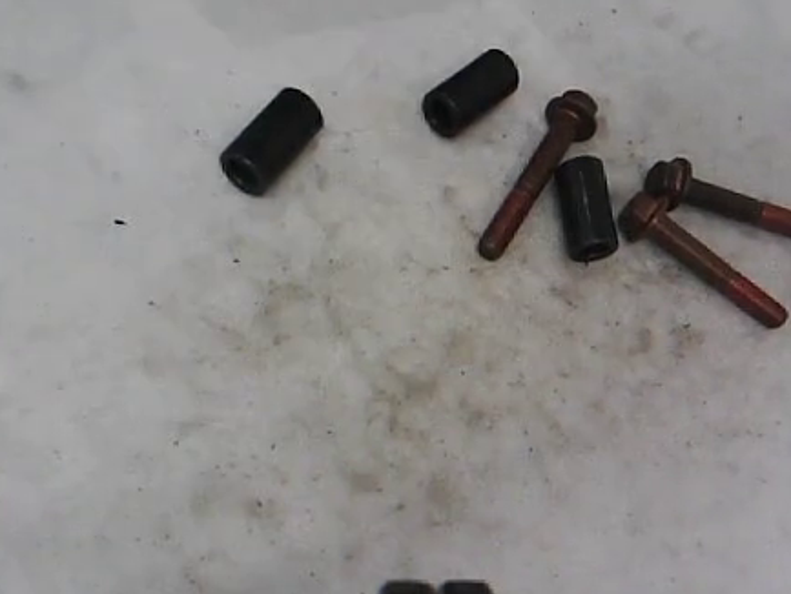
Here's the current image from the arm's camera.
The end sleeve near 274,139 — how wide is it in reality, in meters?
Close to 0.017 meters.
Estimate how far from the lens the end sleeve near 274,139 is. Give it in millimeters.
Around 286 millimeters.
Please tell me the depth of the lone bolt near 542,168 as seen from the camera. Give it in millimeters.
Close to 322 millimeters.
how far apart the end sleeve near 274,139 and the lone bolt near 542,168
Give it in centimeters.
The distance is about 9.7 centimeters.
